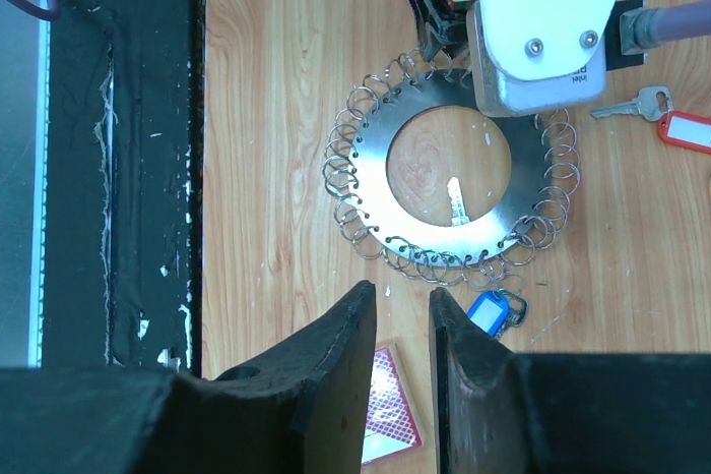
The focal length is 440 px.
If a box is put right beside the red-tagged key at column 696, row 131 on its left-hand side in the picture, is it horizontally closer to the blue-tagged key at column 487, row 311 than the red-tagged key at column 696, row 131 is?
yes
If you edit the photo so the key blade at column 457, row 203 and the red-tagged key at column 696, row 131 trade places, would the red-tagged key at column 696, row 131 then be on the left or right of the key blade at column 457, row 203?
left
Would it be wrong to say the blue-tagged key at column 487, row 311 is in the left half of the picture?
yes
